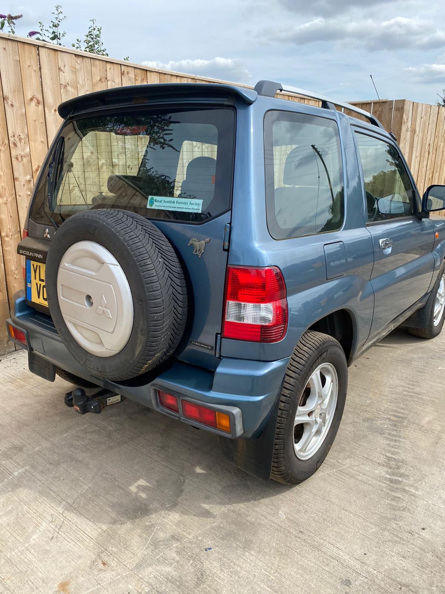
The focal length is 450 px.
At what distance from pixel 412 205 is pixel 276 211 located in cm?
211

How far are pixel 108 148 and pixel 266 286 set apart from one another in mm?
1284

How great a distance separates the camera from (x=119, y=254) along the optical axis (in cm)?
187

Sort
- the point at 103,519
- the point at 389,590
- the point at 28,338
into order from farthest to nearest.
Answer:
the point at 28,338
the point at 103,519
the point at 389,590

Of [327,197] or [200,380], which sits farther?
[327,197]

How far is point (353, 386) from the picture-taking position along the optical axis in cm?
361

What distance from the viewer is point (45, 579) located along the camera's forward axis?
1883 mm

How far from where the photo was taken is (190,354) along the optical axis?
2.12 meters

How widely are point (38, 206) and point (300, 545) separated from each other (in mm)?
2324

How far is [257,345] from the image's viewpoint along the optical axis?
75.6 inches

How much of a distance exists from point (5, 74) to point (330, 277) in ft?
10.5

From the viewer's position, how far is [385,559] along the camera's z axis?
79.1 inches

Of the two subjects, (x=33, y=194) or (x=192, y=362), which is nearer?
(x=192, y=362)

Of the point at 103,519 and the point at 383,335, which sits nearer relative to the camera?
the point at 103,519

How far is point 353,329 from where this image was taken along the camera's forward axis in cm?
275

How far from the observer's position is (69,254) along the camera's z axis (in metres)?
2.06

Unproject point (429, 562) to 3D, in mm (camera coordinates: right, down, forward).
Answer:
(920, 1176, 2002)

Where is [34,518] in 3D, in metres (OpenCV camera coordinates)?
(-0.92, 1.08, 2.20)

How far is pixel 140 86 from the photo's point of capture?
7.02 ft

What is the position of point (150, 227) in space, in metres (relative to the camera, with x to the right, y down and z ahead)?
(-0.32, -0.31, 2.01)

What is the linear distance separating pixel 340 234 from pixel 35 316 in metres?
1.85

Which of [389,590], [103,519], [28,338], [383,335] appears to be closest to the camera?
[389,590]

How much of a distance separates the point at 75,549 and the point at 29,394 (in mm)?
1642
